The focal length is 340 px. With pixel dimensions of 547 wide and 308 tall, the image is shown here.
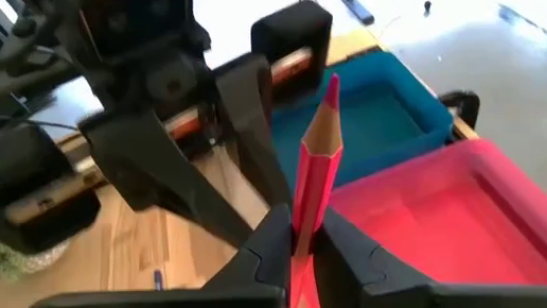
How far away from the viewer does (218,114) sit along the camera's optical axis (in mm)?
168

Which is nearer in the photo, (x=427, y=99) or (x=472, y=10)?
(x=427, y=99)

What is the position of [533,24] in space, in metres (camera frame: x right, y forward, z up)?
(1.499, 1.983, 0.742)

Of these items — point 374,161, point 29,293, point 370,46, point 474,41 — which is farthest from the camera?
point 474,41

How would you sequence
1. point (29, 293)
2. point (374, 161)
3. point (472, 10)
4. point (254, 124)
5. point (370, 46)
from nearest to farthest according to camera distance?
point (254, 124) < point (374, 161) < point (29, 293) < point (370, 46) < point (472, 10)

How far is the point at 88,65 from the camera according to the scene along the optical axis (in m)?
0.17

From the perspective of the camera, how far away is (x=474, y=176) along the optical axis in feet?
1.44

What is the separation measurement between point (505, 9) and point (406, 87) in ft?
7.19

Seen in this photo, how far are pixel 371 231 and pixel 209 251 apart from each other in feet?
0.70

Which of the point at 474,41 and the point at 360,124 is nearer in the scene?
the point at 360,124

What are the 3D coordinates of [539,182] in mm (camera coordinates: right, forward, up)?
(1034, 1330, -109)

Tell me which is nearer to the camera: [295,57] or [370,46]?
[295,57]

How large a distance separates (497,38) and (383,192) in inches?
80.08

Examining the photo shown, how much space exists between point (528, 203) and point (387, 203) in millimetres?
149

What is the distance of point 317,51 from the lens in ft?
0.61

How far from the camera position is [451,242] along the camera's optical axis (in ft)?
1.28

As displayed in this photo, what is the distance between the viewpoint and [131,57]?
0.537 ft

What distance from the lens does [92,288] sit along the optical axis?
1.501 feet

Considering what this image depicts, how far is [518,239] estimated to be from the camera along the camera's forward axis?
0.38 meters

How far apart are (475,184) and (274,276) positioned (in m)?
0.45

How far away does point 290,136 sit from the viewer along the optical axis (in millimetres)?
567

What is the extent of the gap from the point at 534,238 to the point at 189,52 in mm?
406

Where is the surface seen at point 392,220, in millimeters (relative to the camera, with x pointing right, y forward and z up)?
(148, 426, -82)
